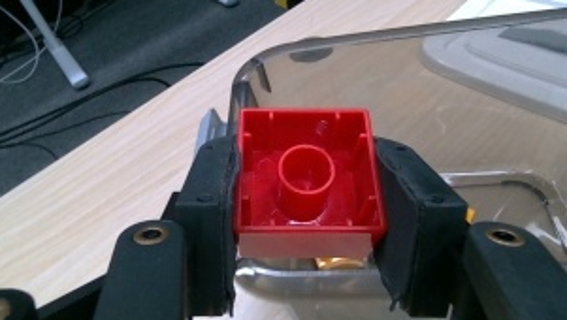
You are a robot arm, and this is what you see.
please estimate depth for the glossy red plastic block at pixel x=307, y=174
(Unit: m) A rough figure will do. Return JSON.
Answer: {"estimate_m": 0.10}
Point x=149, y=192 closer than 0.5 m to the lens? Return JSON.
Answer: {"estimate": true}
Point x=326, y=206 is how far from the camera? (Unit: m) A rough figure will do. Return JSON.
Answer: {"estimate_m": 0.10}
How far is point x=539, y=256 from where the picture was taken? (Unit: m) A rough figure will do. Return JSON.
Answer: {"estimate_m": 0.07}
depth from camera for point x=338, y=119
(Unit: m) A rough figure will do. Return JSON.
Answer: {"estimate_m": 0.11}
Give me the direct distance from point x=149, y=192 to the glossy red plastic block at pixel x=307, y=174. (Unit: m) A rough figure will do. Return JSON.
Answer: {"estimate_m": 0.29}
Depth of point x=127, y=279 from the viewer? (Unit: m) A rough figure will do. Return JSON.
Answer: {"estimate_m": 0.06}
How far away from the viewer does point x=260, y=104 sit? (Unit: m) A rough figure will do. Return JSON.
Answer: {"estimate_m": 0.26}
